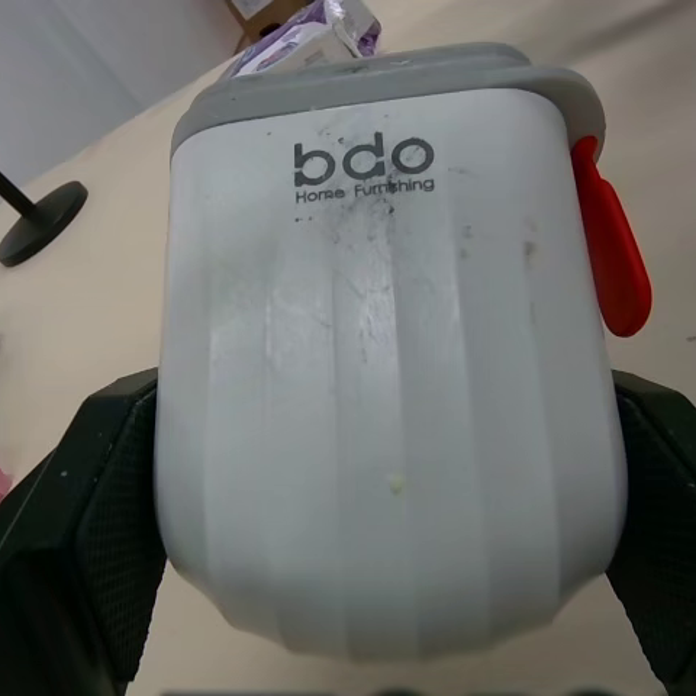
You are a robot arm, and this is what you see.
Q1. depth from camera for the white ribbed plastic soap case near column 384, row 363
A1. 2.7 inches.

Q2. How wide is the white ribbed plastic soap case near column 384, row 363, so I know how far to open the claw?
A2. 2.3 inches.

Q3. How long do you think the white ribbed plastic soap case near column 384, row 363 is?
A3. 3.2 inches.

